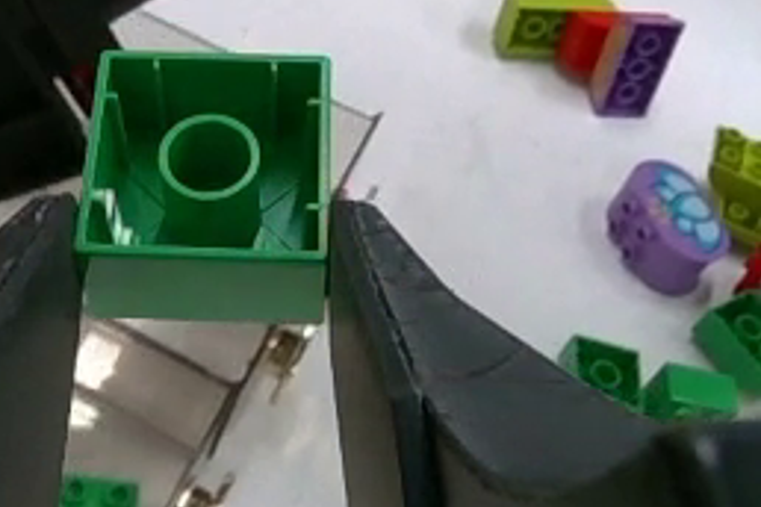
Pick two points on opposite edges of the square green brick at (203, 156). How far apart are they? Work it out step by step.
True span: about 3.6 cm
Edge pixels: (198, 320), (207, 55)
Apparent span = sqrt((207 - 198)^2 + (320 - 55)^2) = 265 px
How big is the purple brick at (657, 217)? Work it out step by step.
True span: about 5.8 cm
Edge pixels: (622, 182), (707, 268)
Apparent span = sqrt((707 - 622)^2 + (268 - 182)^2) = 121 px
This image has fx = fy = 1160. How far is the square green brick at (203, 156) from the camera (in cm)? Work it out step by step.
Distance from the camera = focal length * true span / apparent span = 1160 * 3.6 / 265 = 15.8 cm
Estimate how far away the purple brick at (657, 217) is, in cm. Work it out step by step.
Distance from the camera = focal length * true span / apparent span = 1160 * 5.8 / 121 = 55.6 cm
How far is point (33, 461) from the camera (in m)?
0.11
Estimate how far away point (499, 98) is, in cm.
64.8
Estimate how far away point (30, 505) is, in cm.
11.0
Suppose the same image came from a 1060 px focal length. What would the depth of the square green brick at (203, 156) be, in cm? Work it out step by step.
Distance from the camera = focal length * true span / apparent span = 1060 * 3.6 / 265 = 14.4 cm
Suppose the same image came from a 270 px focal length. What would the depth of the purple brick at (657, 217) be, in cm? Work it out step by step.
Distance from the camera = focal length * true span / apparent span = 270 * 5.8 / 121 = 12.9 cm
